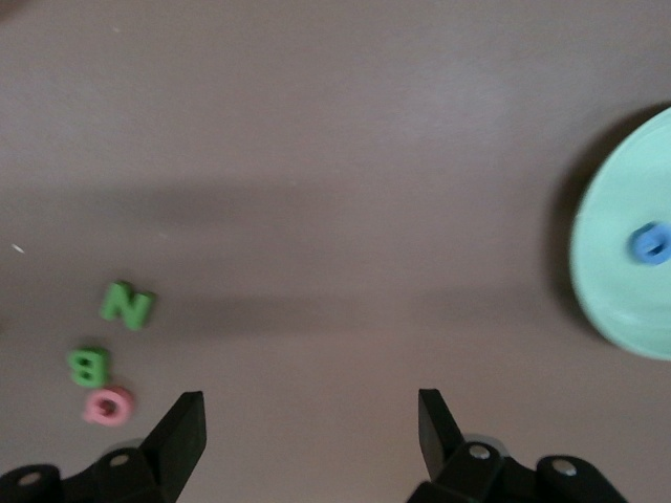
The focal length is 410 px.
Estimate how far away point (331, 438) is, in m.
0.350
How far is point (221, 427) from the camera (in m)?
0.344
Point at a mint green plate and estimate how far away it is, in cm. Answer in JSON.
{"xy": [623, 292], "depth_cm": 31.6}
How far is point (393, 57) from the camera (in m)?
0.280
